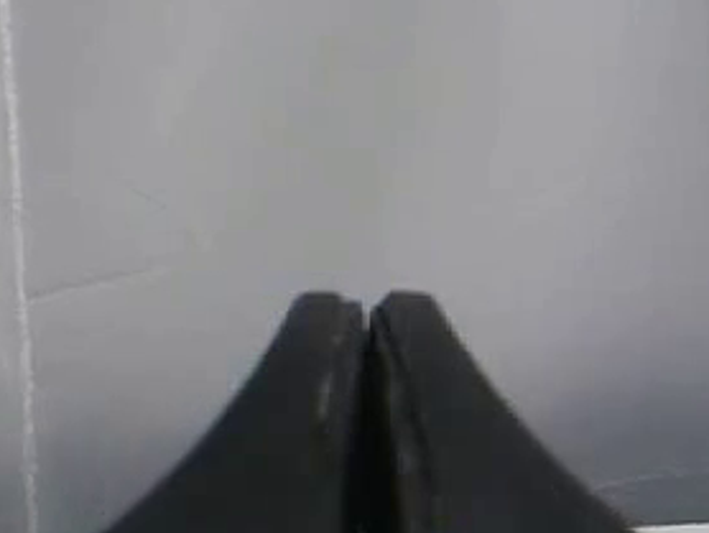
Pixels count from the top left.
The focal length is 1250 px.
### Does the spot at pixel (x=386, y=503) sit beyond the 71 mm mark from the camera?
Yes.

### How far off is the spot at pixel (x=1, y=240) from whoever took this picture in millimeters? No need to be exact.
833 mm.

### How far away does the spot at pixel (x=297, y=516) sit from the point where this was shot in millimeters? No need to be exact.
79 mm.

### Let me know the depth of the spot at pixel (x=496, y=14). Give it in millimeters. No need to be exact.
788 mm.

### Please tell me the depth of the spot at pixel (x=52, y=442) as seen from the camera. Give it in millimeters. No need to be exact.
861 mm.

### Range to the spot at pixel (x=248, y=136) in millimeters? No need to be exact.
812 mm.

